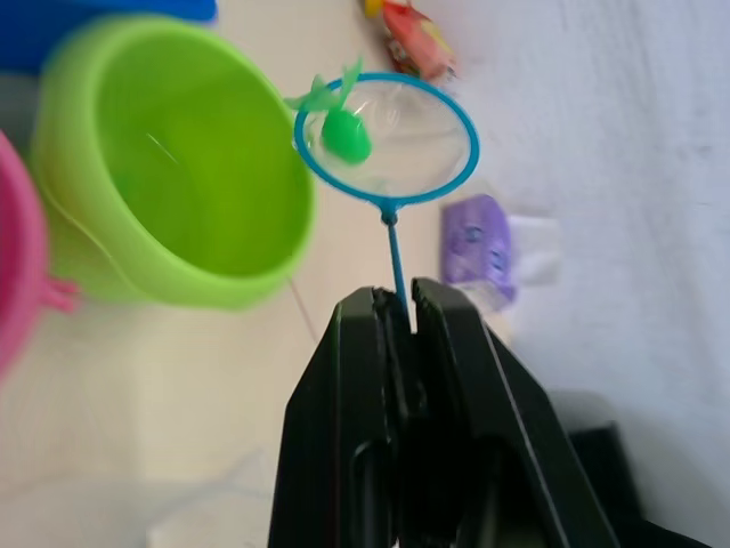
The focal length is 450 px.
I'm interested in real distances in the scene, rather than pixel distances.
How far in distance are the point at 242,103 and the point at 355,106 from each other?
5.8 centimetres

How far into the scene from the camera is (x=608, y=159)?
0.631 metres

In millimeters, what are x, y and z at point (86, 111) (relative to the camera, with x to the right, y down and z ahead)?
(-89, -51, 140)

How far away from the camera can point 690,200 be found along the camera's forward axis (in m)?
0.605

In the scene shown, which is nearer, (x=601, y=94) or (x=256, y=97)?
(x=256, y=97)

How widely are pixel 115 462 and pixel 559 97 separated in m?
0.667

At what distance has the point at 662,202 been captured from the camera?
2.040 ft

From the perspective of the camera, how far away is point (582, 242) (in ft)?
2.264

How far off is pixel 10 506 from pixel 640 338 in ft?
2.594

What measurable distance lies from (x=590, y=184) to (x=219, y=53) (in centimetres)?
60.9

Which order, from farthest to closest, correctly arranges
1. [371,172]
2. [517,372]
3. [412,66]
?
[412,66]
[371,172]
[517,372]

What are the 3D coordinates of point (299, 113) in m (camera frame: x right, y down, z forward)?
(-0.028, -0.064, 0.182)

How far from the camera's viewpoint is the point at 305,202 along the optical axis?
214 mm

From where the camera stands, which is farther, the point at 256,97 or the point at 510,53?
the point at 510,53

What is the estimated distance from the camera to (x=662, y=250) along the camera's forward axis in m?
0.646

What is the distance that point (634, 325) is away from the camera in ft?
2.316

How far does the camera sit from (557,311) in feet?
2.459

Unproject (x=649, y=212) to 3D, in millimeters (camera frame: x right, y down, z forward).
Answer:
(407, -83, 634)

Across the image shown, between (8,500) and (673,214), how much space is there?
752 mm

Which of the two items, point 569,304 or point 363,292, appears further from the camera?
point 569,304

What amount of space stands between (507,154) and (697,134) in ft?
0.798

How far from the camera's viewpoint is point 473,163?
0.189 meters

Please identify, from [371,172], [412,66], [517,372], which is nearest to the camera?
[517,372]
